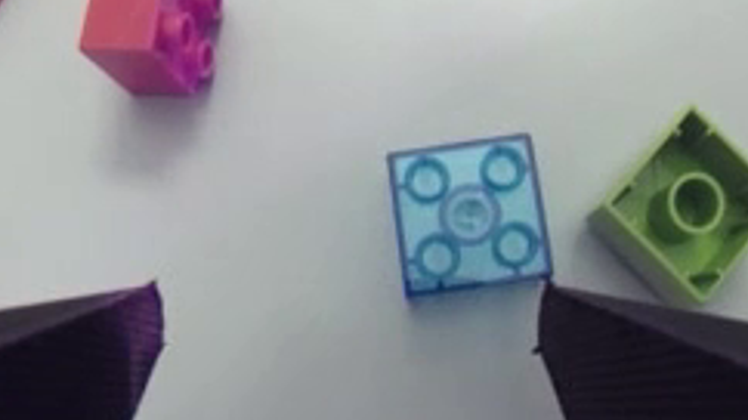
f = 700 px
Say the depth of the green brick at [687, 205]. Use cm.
approx. 14.2 cm

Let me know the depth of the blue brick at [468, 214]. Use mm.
approx. 144 mm

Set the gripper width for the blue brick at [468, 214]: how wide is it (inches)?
approx. 1.2 in

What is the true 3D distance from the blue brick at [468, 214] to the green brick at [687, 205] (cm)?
approx. 5.0 cm

